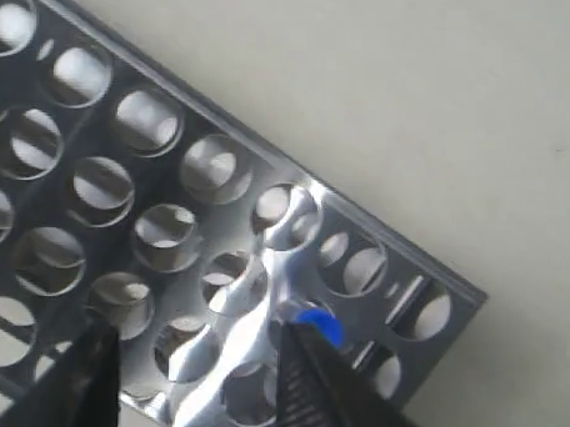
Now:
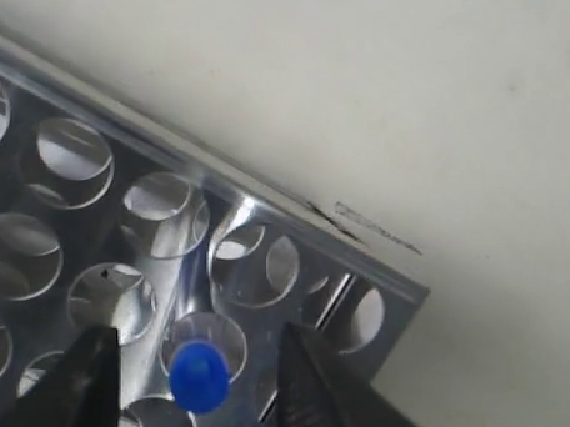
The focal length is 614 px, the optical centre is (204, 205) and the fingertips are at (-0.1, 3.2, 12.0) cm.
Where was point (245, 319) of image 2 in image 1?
[335, 304]
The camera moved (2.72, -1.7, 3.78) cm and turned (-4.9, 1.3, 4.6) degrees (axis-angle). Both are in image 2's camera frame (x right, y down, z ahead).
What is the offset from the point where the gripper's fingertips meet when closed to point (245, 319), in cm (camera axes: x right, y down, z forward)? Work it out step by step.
Match in image 1: (335, 304)
Lens distortion: small
Without the rotation = (335, 304) rotated by (4.9, -1.3, -4.6) degrees = (325, 240)
Disparity in x = 325 - 245 = 80 px
Pixels from centre = 325 - 204 = 121 px
Depth = (focal length * move right - pixels from centre * move ahead) / disparity = (614 * 2.72 - 121 * 3.78) / 80 = (1670.08 - 457.38) / 80 = 1212.7 / 80 = 15.2 cm
Right of the camera = (x - centre x) * depth / focal length = (245 - 204) * 15.2 / 614 = 1.0 cm
Down from the camera = (y - centre y) * depth / focal length = (319 - 205) * 15.2 / 614 = 2.8 cm
Offset = (right, down, depth) - fingertips = (1.0, 2.8, 15.2) - (-0.1, 3.2, 12.0) = (1.1, -0.4, 3.2) cm
Would closing now pinch that exact spot? no
